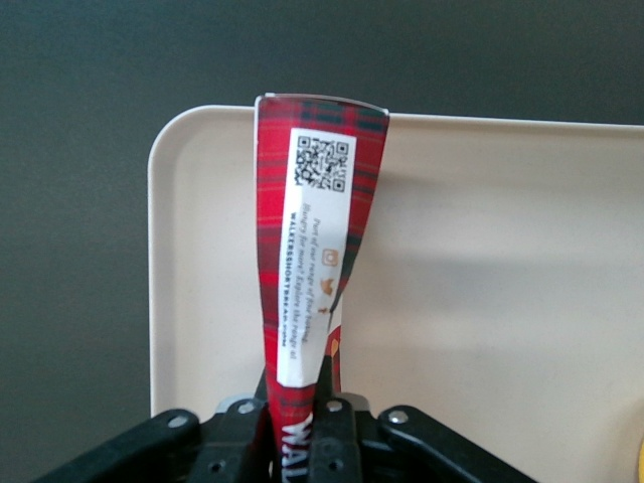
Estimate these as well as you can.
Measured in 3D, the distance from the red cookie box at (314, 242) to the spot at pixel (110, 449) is 73 millimeters.
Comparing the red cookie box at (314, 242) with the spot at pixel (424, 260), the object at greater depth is the spot at pixel (424, 260).
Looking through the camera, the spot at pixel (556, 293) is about 239 millimeters away.
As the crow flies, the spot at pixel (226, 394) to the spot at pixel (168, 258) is 84 millimeters.
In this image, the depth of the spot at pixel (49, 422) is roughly 215 millimeters.
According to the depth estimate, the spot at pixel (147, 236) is 214 millimeters from the camera.
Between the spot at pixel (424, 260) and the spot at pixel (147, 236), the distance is 157 millimeters.
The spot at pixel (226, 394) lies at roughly 222 millimeters from the camera.
